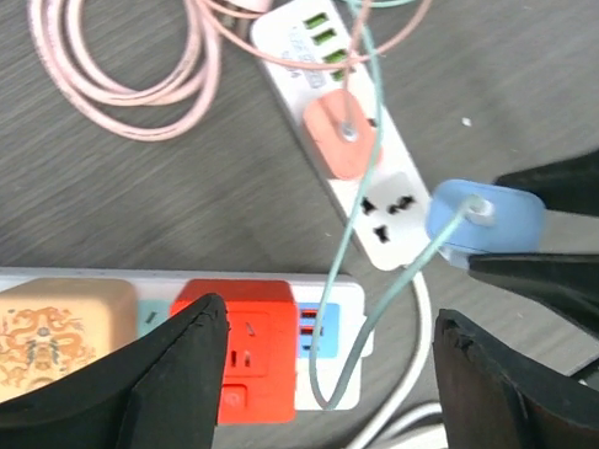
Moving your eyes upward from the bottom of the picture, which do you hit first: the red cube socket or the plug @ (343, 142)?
the red cube socket
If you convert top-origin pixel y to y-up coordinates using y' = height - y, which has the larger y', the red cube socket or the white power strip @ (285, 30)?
the white power strip
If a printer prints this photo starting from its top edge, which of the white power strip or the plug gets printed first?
the white power strip
